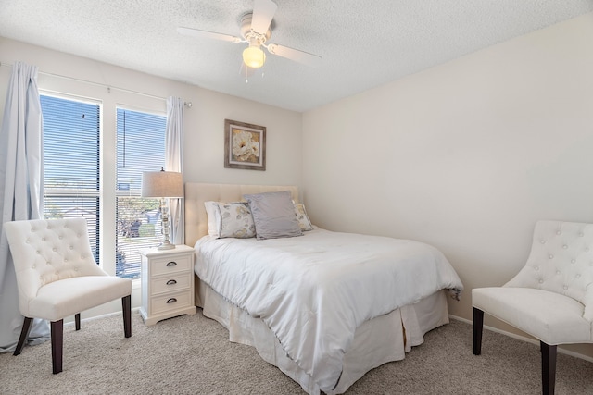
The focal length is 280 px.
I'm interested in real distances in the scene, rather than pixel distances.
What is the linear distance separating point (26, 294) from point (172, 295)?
1.06 metres

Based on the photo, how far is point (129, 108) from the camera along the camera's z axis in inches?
119

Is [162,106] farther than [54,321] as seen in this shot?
Yes

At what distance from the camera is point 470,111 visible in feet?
8.70

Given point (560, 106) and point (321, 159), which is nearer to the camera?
point (560, 106)

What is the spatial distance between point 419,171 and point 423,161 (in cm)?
12

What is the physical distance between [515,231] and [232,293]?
2446 mm

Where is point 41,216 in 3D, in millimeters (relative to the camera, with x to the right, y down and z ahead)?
(-2246, 163, 2457)

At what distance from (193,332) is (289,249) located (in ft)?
3.71

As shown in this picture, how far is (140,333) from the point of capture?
2.41m

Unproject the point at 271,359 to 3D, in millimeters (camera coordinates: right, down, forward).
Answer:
(-178, 1134, 1953)

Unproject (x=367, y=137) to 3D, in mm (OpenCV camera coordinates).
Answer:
(904, -768, 3562)

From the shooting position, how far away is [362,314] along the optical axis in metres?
1.71

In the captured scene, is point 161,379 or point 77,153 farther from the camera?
point 77,153

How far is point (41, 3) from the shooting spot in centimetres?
197

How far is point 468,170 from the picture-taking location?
8.76 ft

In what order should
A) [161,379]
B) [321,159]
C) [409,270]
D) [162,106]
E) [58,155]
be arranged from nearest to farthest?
[161,379] → [409,270] → [58,155] → [162,106] → [321,159]

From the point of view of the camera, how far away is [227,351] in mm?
2133

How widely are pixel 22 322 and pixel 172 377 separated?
1.47 m

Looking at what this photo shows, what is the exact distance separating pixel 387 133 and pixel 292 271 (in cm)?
227

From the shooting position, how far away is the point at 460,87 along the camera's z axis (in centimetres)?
272

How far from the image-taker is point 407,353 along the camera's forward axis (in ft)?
6.82

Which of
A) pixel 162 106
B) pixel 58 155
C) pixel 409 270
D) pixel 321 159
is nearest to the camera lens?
pixel 409 270
